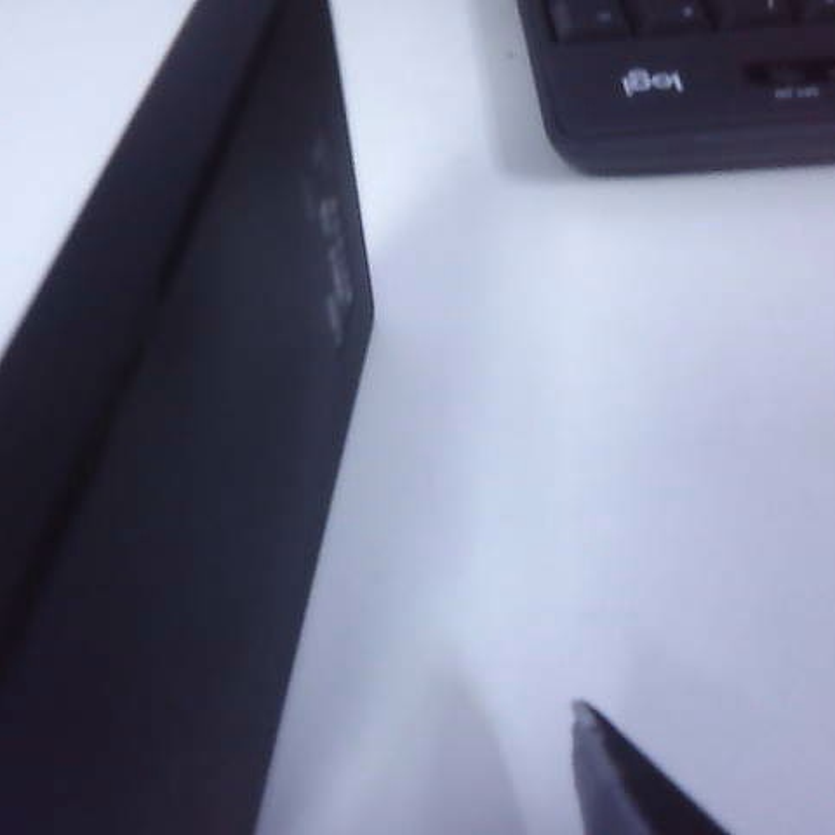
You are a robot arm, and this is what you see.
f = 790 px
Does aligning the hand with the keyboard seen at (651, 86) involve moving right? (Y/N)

Y

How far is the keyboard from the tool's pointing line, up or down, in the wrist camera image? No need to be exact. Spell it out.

up by six centimetres

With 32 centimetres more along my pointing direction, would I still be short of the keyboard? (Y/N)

N

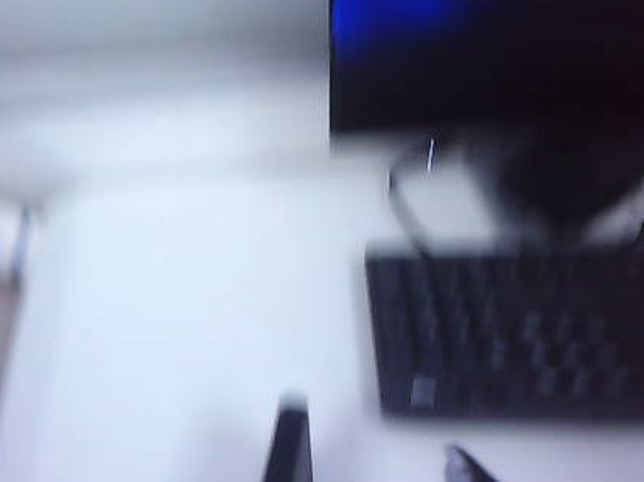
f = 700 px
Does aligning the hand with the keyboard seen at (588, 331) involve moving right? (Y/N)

Y

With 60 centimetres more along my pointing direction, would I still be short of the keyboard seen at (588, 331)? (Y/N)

N

